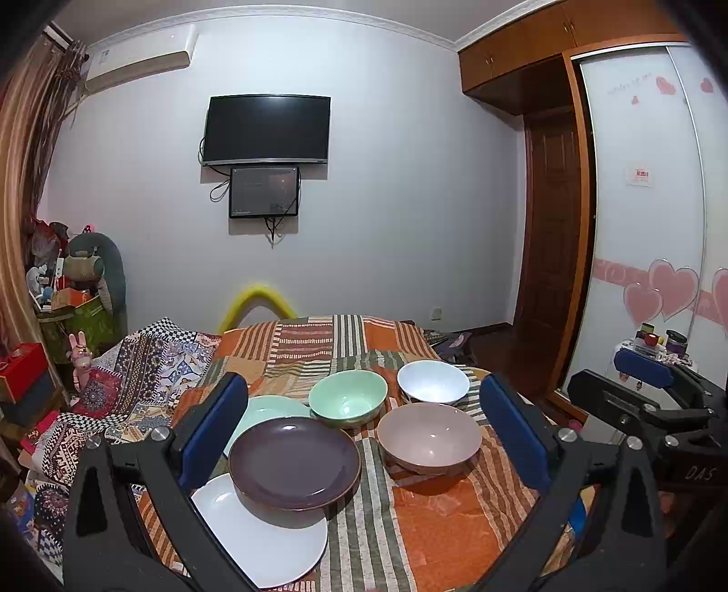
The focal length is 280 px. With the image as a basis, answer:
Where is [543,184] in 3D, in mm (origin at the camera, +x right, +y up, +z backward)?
(1489, 919, -1857)

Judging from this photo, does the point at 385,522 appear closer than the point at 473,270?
Yes

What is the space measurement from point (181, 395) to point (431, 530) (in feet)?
2.436

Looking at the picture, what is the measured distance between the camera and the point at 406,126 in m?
1.654

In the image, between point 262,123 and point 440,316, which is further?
point 440,316

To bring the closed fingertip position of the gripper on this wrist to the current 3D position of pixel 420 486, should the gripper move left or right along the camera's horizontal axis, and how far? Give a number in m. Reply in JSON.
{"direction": "right", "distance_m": 0.079}

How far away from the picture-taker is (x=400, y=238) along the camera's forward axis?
6.074 feet

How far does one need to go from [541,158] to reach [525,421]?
8.413ft

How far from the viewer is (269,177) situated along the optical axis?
139.7 cm

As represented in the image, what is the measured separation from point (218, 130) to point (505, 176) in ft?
7.225

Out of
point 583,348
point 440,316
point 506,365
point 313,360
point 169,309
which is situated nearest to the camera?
point 313,360

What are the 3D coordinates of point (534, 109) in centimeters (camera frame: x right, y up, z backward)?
(145.1, 158.4, -167.5)

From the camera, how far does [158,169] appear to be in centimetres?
120.1

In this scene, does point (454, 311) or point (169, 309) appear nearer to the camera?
point (169, 309)

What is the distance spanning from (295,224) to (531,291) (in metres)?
1.970

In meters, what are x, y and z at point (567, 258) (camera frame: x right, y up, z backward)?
(1.550, 0.273, -1.727)

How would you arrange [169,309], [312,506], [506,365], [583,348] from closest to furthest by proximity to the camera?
[312,506] → [583,348] → [169,309] → [506,365]

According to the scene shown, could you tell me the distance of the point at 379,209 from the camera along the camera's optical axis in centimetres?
174.8

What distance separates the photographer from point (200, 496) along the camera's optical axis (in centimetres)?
26.6

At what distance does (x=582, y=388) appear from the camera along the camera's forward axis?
0.329ft

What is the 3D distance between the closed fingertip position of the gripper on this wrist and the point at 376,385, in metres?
0.406

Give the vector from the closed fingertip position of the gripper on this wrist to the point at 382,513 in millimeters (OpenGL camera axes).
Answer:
(23, -256, -157)

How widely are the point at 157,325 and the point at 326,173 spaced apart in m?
1.252

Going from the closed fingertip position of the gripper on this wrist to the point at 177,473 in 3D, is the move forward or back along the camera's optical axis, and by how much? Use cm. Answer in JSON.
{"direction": "back", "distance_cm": 7.4}

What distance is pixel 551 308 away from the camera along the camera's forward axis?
1.902m

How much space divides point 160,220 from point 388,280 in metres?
1.541

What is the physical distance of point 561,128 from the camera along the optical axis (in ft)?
5.032
